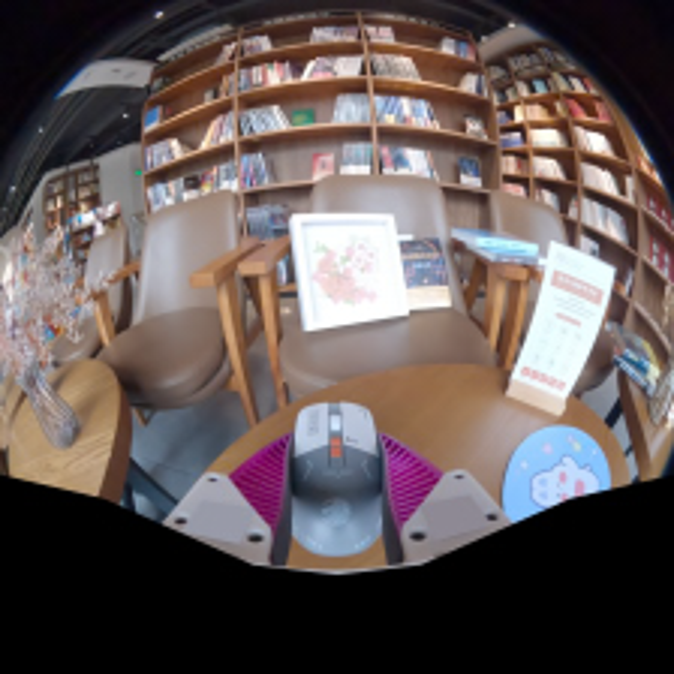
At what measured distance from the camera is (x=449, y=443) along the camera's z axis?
25.8 cm

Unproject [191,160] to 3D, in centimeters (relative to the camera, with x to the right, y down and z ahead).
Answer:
(-109.5, -131.1, 140.2)

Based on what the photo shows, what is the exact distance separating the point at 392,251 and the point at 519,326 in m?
0.409

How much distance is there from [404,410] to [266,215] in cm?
158.8

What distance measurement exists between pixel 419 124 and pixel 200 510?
183.6 centimetres

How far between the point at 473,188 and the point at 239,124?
163.3 centimetres

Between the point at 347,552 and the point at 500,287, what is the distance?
2.082ft

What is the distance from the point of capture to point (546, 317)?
0.244 meters

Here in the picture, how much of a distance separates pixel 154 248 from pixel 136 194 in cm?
529.6

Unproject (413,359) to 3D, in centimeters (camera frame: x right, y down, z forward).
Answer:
(16.0, 4.9, 53.3)

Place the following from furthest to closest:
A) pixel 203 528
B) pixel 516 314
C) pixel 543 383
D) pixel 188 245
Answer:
pixel 188 245 → pixel 516 314 → pixel 543 383 → pixel 203 528

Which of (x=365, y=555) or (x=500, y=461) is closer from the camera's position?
(x=365, y=555)

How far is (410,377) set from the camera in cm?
35.6

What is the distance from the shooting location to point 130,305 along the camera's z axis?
0.949 m

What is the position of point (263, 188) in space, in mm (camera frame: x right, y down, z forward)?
(-471, -942, 1445)

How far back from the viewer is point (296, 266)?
62.3cm

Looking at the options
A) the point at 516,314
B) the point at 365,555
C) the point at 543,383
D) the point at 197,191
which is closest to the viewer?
the point at 365,555

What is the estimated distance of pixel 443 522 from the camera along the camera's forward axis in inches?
2.62

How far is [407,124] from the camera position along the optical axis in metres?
1.172

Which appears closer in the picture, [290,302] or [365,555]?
[365,555]

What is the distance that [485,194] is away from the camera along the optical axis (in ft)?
5.151

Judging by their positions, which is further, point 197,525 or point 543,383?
point 543,383

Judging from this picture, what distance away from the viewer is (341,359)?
543 mm
